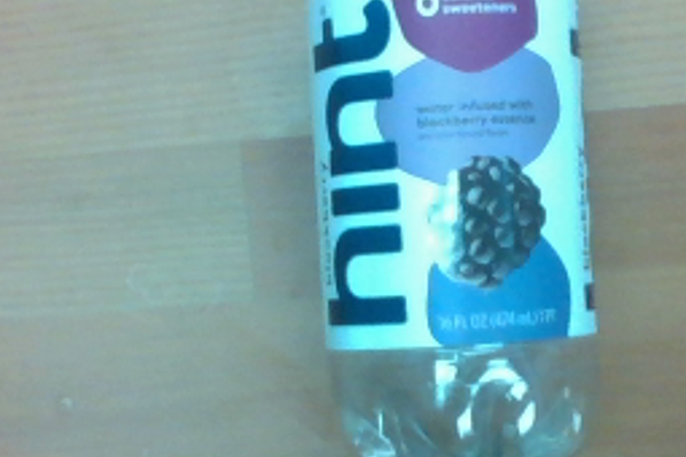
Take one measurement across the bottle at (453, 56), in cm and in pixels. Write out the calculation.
Real span ≈ 6.0 cm
Opposite edges: (312, 64), (578, 49)
Span in pixels = √((578 - 312)² + (64 - 49)²) = 266 px
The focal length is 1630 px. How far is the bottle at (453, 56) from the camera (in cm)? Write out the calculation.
Depth = focal length · real span / span in pixels = 1630 · 6.0 / 266 = 36.8 cm
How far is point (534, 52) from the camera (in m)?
0.36
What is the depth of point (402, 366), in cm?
35.7
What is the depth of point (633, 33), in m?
0.40
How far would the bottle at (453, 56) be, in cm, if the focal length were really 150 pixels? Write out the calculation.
Depth = focal length · real span / span in pixels = 150 · 6.0 / 266 = 3.4 cm
